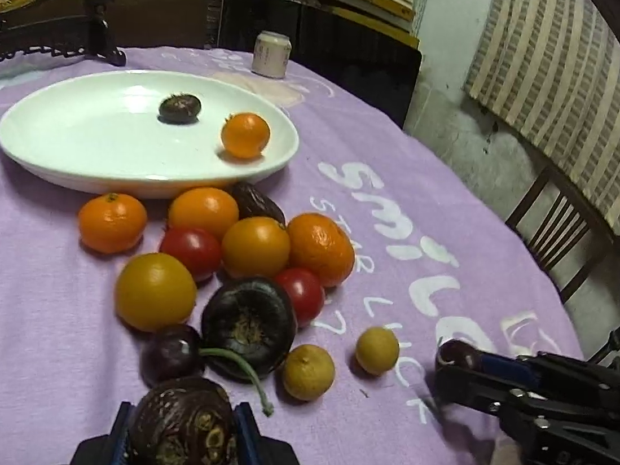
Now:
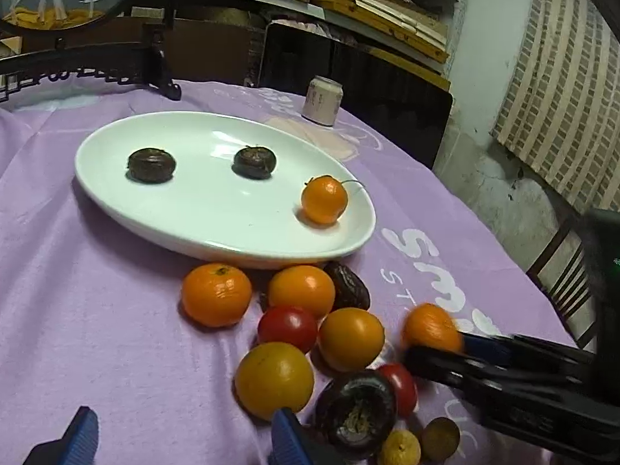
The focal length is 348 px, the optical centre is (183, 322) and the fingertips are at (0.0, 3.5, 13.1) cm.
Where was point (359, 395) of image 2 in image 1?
[242, 302]
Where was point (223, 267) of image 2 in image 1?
[115, 195]
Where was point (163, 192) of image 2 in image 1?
[80, 143]
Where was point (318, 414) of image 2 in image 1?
[203, 328]
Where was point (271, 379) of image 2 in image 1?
[139, 285]
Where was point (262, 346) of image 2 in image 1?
[139, 257]
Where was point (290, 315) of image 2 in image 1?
[188, 235]
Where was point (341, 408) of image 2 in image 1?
[224, 318]
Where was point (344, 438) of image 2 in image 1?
[236, 352]
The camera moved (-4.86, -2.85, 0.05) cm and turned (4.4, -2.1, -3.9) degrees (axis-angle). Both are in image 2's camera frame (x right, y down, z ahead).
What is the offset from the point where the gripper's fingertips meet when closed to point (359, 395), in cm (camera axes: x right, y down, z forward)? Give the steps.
Match in image 1: (242, 302)
Lens distortion: too large to triangulate
Depth by eye ≈ 14.2 cm
Right of the camera ≈ 8.1 cm
Down from the camera ≈ 3.3 cm
From the fingertips = (right, down, depth) − fingertips = (8.1, 3.3, 14.2) − (0.0, 3.5, 13.1) = (8.1, -0.2, 1.1) cm
Would closing now pinch that exact spot? no
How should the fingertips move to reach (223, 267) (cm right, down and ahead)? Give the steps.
Match in image 1: (115, 195)
Lens distortion: small
With the camera's turn undone = (115, 195) rotated by (-4.4, 2.1, 3.9) degrees = (137, 221)
Shift in x = 137 − 223 = -86 px
Pixels from centre = 137 − 183 = -46 px
Depth = (focal length × move right − pixels from centre × move ahead) ÷ shift = (348 × (-4.86) − (-46) × 0.05) ÷ (-86) = (-1691.28 − (-2.3)) ÷ (-86) = -1688.98 ÷ (-86) = 19.6 cm
Right of the camera = (x − centre x) × depth ÷ focal length = (223 − 183) × 19.6 ÷ 348 = 2.3 cm
Down from the camera = (y − centre y) × depth ÷ focal length = (267 − 322) × 19.6 ÷ 348 = -3.1 cm
From the fingertips = (right, down, depth) − fingertips = (2.3, -3.1, 19.6) − (0.0, 3.5, 13.1) = (2.3, -6.6, 6.5) cm
Would closing now pinch that exact spot? no
